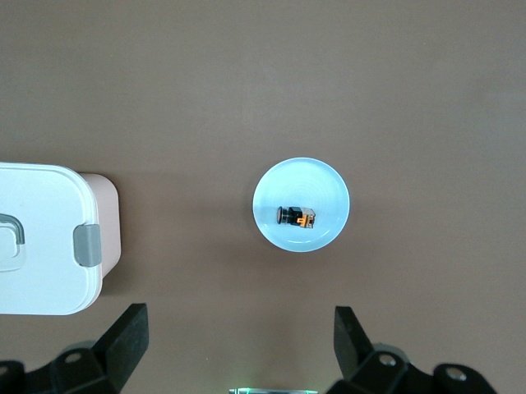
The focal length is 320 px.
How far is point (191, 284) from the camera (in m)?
0.656
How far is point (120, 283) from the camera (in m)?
0.657
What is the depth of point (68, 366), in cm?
10.1
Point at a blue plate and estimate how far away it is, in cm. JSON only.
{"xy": [304, 182], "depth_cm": 61.9}
